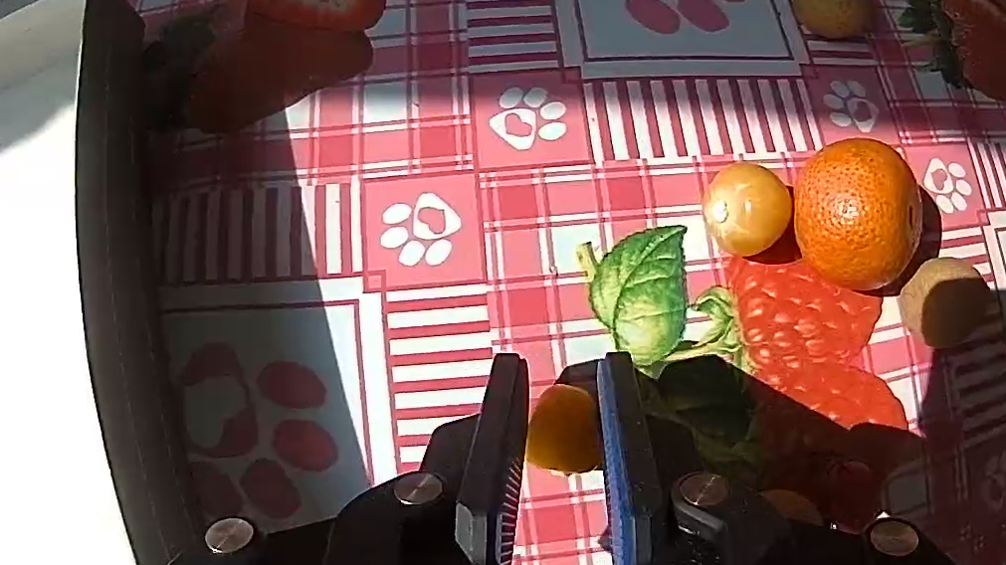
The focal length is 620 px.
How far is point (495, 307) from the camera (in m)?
0.142
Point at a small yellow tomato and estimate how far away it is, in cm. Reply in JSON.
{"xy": [561, 429], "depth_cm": 12.0}
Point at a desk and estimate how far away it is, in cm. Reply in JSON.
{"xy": [457, 92], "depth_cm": 15.9}
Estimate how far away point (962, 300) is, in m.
0.133
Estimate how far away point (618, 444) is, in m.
0.086
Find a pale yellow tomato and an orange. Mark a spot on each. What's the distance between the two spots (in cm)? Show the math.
Pale yellow tomato: at (745, 208), depth ≈ 13.7 cm
Orange: at (857, 215), depth ≈ 12.6 cm
Gap across the image ≈ 2.3 cm
Depth gap = 13.7 − 12.6 = 1.1 cm
Distance = √(gap across the image² + depth gap²) = √(2.3² + 1.1²) = 2.5 cm
